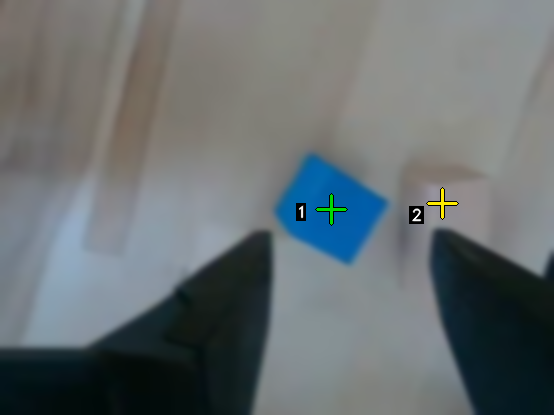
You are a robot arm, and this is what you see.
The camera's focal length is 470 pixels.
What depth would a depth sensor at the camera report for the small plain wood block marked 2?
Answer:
8.4 inches
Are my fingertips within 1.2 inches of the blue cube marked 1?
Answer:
no
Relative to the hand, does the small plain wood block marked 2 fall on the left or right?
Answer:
right
